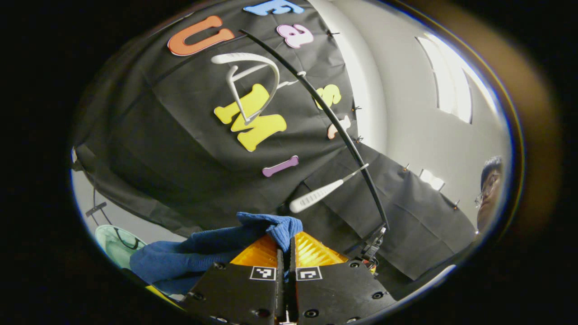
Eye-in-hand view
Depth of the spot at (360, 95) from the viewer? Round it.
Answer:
It's roughly 97 cm from the lens.
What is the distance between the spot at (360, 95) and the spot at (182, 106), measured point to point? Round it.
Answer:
About 124 cm, straight-line.
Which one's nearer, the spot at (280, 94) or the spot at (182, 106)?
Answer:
The spot at (182, 106), I think.
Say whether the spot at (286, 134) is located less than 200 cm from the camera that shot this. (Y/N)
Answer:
Y.
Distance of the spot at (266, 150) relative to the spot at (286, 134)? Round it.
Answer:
About 15 cm, straight-line.
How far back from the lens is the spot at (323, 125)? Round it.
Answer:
The depth is 92 cm.
